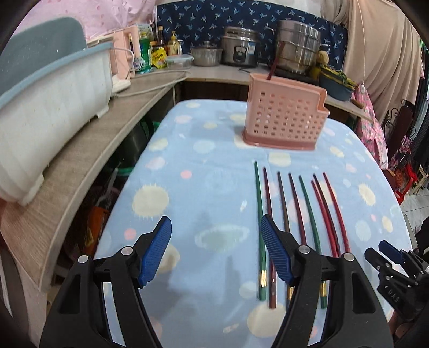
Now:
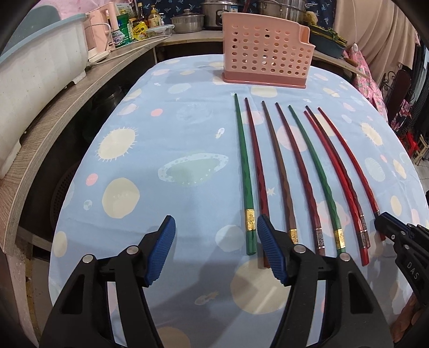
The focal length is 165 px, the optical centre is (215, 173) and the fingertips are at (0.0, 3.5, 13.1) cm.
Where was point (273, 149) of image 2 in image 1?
[283, 223]
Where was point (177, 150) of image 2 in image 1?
[208, 220]
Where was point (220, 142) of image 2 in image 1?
[243, 215]
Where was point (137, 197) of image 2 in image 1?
[177, 258]
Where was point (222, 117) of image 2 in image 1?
[245, 189]
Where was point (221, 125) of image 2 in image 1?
[244, 197]
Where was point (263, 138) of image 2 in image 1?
[276, 212]
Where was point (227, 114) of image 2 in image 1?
[248, 186]
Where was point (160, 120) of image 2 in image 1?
[190, 185]
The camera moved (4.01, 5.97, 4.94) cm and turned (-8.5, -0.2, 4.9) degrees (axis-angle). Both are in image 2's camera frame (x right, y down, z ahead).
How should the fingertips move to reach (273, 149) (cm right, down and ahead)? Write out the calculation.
Match in image 1: (283, 223)
Lens distortion: too large to triangulate
Depth by eye ≈ 18.6 cm
Right of the camera ≈ 6.8 cm
Down from the camera ≈ -2.8 cm
Offset = (right, down, depth) − fingertips = (6.8, -2.8, 18.6) − (0.0, 3.5, 13.1) = (6.8, -6.3, 5.5) cm
Between the fingers? no
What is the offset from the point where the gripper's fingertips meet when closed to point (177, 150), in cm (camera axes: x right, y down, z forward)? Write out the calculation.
Match in image 1: (208, 220)
Lens distortion: small
Without the rotation = (208, 220) rotated by (8.5, 0.2, -4.9) degrees = (212, 195)
Disparity in y = 195 − 150 = 45 px
Pixels from centre = 195 − 173 = 22 px
Depth = (focal length × move down − pixels from centre × move ahead) / disparity = (165 × 5.97 − 22 × 4.94) / 45 = (985.05 − 108.68) / 45 = 876.37 / 45 = 19.5 cm
Right of the camera = (x − centre x) × depth / focal length = (177 − 215) × 19.5 / 165 = -4.5 cm
Down from the camera = (y − centre y) × depth / focal length = (150 − 173) × 19.5 / 165 = -2.7 cm
Offset = (right, down, depth) − fingertips = (-4.5, -2.7, 19.5) − (0.0, 3.5, 13.1) = (-4.5, -6.2, 6.4) cm
Between the fingers? no
